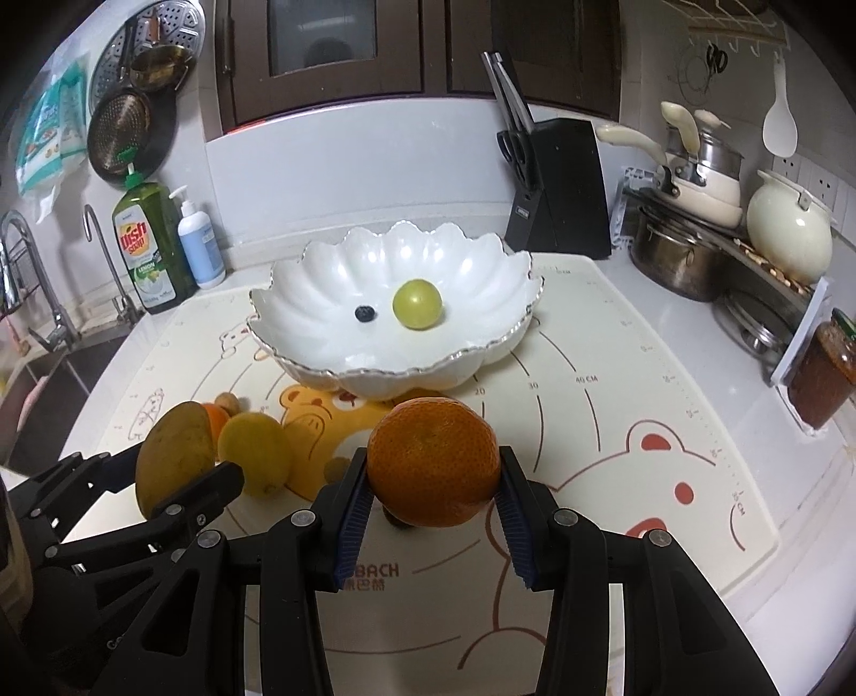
the on-screen vertical direction for getting the knife block at pixel (563,216) to the white bowl at pixel (304,322) is down
Relative to the green fruit at pixel (417,303), the blueberry at pixel (364,312) is, in the camera's directions, 58 millimetres to the left, 3 millimetres down and 30 millimetres forward.
If the robot picked up the green fruit at pixel (417,303), it would carry it to the knife block at pixel (563,216) by moving it to the right in the frame.
With the white bowl at pixel (304,322) as the reference, the knife block at pixel (563,216) lies to the right in the picture.
